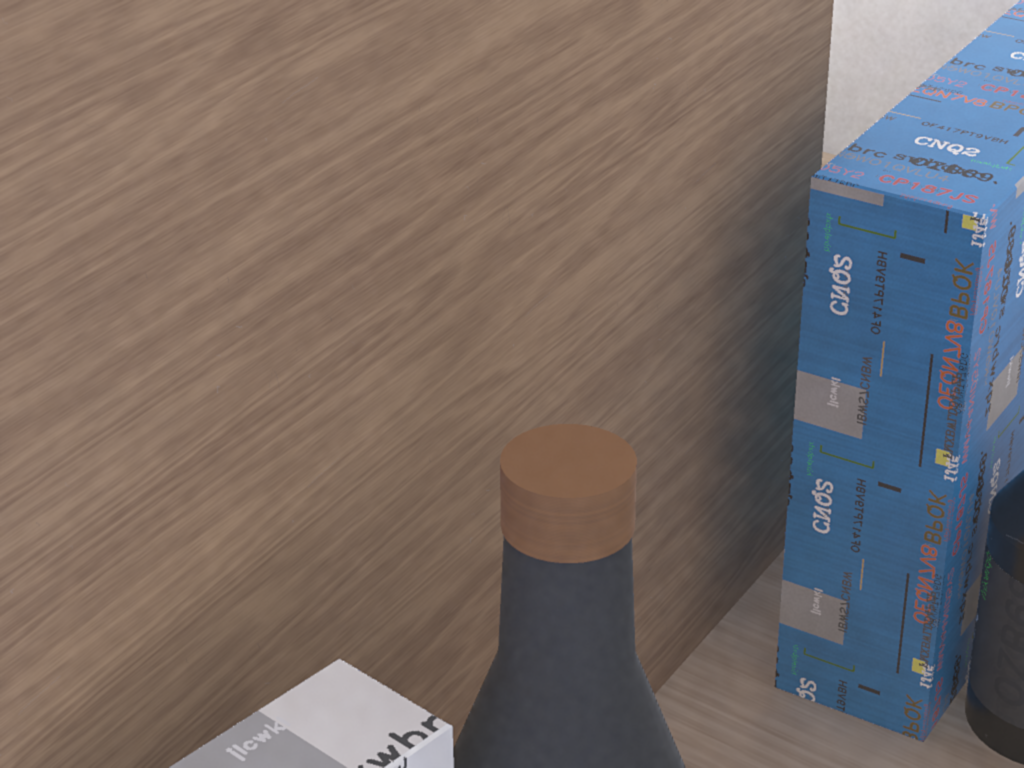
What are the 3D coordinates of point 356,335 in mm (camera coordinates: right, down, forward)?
(-38, -12, 527)

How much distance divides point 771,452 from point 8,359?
42.7cm

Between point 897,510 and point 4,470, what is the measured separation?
356 mm

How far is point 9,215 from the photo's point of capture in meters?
0.409

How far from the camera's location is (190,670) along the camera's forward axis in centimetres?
50.4

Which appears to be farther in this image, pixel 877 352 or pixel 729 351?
pixel 729 351

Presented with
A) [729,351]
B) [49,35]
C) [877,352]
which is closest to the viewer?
[49,35]

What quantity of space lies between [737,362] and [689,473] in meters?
0.043

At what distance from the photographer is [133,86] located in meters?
0.430

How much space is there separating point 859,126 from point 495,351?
59.2 cm

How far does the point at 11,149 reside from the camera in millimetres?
405

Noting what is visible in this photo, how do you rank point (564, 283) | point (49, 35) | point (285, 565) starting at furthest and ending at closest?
point (564, 283) > point (285, 565) > point (49, 35)

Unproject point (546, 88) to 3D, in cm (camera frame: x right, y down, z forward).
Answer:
(0.9, -7.9, 57.6)

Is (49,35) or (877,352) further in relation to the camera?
(877,352)

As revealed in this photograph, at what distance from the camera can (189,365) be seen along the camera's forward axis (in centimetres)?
47.1

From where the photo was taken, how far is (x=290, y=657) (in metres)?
0.542

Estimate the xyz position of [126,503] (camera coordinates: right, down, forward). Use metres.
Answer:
(-0.084, 0.026, 0.465)

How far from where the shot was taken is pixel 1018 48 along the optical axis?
0.750 m

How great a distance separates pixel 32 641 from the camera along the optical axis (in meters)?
0.450

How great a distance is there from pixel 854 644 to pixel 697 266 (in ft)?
0.480

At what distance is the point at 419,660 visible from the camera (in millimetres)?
602

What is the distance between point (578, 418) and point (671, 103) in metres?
0.099
